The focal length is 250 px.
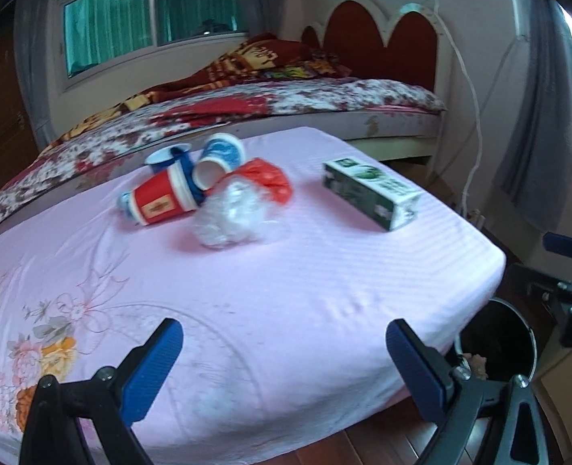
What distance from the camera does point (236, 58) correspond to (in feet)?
4.36

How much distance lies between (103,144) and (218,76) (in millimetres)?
1079

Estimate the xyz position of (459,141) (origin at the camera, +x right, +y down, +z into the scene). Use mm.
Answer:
(770, -419, 850)

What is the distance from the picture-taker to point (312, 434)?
28.0 cm

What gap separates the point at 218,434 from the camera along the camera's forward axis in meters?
0.12

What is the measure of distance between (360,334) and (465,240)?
0.19 m

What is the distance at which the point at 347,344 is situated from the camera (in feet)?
0.55

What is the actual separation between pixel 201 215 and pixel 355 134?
670 mm

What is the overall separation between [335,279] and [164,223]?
23.5cm

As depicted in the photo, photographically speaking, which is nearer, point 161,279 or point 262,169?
point 161,279

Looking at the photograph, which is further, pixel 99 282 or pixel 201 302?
pixel 99 282

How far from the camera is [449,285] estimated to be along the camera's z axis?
0.653ft

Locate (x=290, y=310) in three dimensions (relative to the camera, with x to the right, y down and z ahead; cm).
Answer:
(0.4, 6.3, 19.5)

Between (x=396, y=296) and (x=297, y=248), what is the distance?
11.0 cm

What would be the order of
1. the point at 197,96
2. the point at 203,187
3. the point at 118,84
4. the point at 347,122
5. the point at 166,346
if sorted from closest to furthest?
1. the point at 166,346
2. the point at 203,187
3. the point at 347,122
4. the point at 197,96
5. the point at 118,84

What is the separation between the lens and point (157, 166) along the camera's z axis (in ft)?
1.22

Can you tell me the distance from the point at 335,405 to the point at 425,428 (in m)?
0.47

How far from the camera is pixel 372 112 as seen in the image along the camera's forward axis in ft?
2.37

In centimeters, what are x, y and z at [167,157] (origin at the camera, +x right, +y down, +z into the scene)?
(-22.3, -14.6, 41.7)

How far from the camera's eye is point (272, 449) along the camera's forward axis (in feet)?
0.91

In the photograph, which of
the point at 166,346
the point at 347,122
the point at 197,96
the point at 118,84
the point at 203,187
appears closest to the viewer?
the point at 166,346

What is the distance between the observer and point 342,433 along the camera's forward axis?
0.41 m

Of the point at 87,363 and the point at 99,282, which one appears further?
the point at 99,282
